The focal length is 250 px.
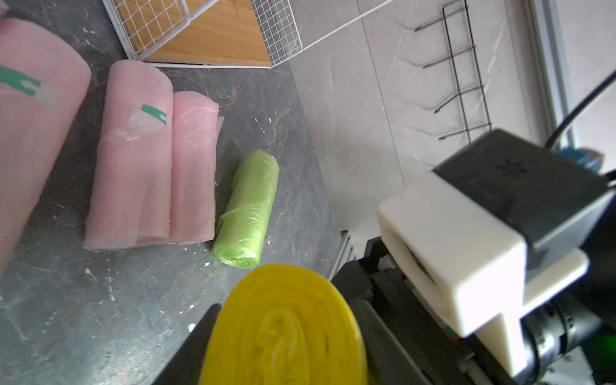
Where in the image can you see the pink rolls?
(150, 172)

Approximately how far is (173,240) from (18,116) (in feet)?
0.38

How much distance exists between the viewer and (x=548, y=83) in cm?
48.5

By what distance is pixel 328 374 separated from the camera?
0.07 meters

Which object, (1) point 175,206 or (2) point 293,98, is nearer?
(1) point 175,206

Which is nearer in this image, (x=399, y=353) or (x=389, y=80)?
(x=399, y=353)

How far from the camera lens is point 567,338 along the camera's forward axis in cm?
12.9

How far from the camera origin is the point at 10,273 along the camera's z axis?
136 millimetres

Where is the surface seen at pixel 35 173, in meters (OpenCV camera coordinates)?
(-0.141, -0.009, 0.120)

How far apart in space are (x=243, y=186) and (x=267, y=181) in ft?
0.10

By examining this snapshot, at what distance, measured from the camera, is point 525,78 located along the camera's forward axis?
1.686 feet

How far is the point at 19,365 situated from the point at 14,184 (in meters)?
0.10

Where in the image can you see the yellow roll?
(280, 343)

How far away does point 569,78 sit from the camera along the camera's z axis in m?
0.49

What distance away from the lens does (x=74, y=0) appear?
0.613ft

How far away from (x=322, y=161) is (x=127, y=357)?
58.2 centimetres

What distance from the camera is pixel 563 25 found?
470 millimetres

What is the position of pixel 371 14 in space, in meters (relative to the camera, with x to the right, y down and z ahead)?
(0.141, -0.379, 0.568)

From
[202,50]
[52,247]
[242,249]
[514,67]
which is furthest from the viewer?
[514,67]
